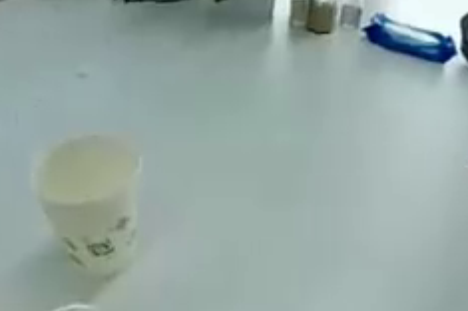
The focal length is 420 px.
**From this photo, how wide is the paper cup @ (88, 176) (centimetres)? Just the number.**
6.0

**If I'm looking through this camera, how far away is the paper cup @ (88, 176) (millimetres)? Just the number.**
272

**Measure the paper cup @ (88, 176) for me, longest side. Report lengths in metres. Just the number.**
0.091

